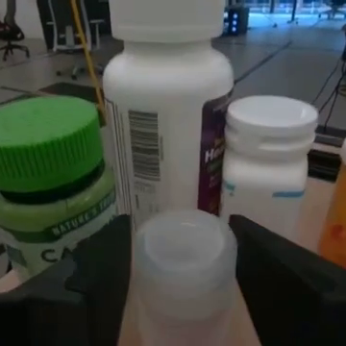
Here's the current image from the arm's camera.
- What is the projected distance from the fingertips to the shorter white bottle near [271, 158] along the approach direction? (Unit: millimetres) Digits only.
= 32
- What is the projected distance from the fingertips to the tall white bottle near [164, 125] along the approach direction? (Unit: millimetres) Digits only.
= 39
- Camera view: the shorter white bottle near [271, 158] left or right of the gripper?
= right
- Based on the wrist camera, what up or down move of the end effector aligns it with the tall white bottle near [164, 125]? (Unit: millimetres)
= 30 up
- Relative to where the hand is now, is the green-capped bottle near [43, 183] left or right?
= left
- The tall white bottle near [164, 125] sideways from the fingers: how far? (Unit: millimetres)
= 5 left
